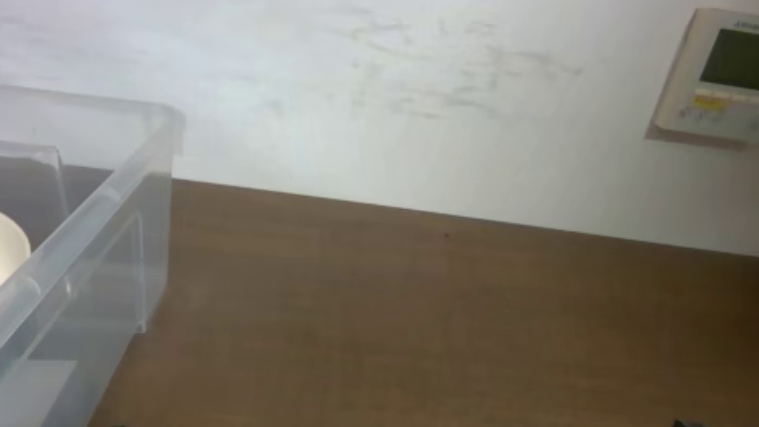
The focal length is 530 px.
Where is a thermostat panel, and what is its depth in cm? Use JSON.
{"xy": [740, 71], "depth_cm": 54.4}
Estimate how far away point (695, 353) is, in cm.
45.4
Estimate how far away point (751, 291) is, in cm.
57.8
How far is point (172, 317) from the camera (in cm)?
39.0
